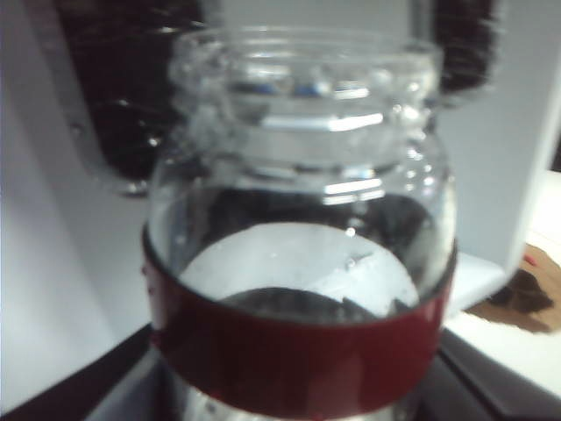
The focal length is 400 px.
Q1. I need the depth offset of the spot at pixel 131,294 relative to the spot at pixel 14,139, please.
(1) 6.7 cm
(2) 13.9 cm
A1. 1

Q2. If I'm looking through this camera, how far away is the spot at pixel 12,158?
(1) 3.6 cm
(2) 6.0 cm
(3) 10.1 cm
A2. 3

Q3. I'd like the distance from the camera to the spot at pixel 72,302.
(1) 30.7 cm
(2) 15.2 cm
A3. 2

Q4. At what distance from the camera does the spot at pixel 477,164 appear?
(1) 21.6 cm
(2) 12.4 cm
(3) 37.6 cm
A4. 1

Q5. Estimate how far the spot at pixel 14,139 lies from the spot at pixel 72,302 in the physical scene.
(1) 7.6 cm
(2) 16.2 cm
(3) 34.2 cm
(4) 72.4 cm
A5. 1

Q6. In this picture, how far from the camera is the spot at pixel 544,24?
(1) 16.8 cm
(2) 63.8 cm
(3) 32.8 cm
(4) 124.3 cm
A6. 1

